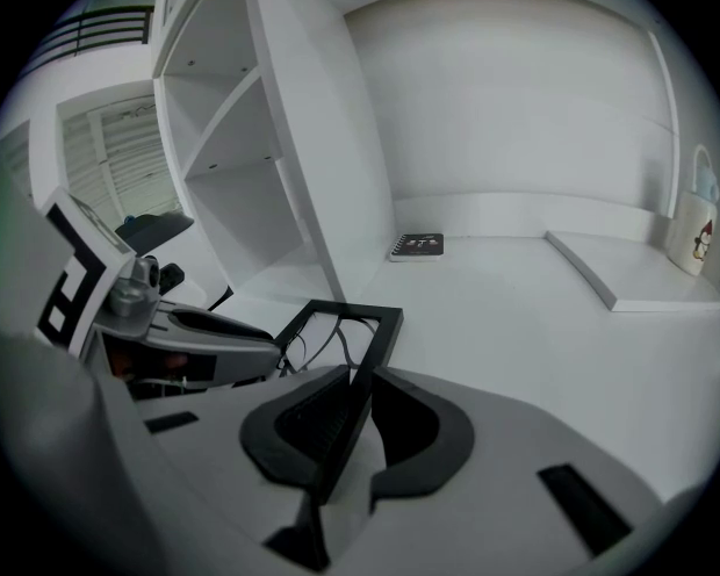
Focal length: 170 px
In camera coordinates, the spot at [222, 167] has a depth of 23.5 cm.
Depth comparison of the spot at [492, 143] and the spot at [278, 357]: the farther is the spot at [492, 143].
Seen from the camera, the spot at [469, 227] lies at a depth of 27.5 cm.
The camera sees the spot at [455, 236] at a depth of 29.5 cm.
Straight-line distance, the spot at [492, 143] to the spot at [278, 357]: 42.0 cm.
